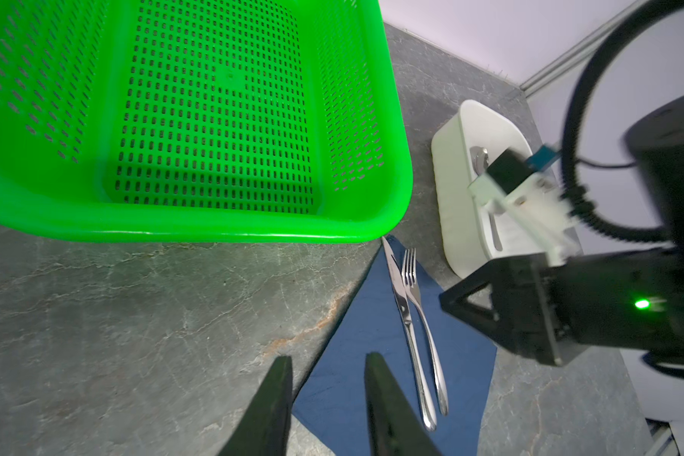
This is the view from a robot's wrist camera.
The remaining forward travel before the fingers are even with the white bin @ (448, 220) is 241 mm.
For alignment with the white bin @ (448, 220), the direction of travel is right.
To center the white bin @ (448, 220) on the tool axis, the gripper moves 167 mm to the right and 60 mm down.
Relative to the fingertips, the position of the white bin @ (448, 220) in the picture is higher.
